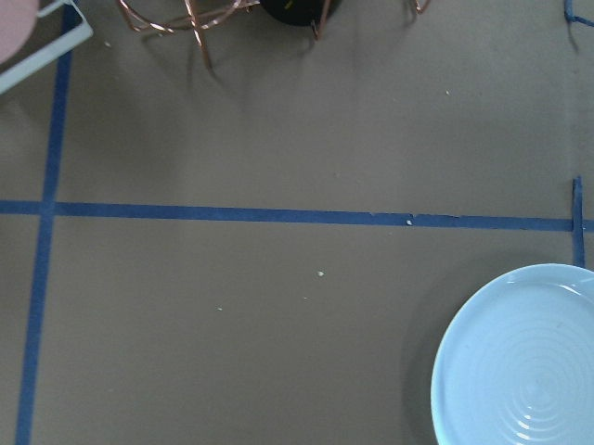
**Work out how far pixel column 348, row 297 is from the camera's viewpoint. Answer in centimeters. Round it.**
32

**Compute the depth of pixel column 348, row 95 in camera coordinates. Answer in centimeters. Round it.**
34

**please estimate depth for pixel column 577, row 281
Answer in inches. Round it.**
13

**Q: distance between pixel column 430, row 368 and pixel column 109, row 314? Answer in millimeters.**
234

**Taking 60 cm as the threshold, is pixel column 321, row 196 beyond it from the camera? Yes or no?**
No

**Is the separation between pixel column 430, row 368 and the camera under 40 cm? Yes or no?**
Yes

